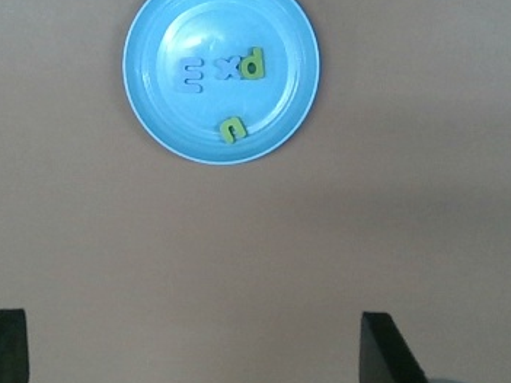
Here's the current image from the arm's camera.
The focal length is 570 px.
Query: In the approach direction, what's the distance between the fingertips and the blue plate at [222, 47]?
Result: Approx. 17.0 in
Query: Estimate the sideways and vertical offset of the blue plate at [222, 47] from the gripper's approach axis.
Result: Right 0.1 in and up 4.3 in
